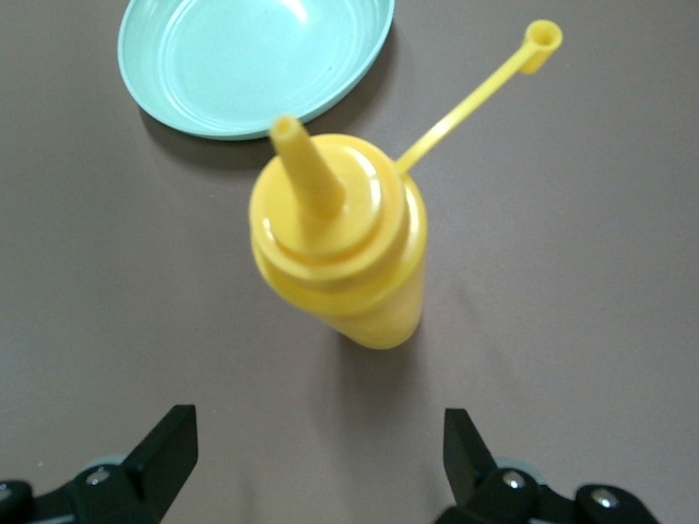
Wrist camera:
which direction should the robot hand go, and how much, to face the yellow squeeze bottle @ <339, 217> straight on 0.7 cm right, 7.8 cm up
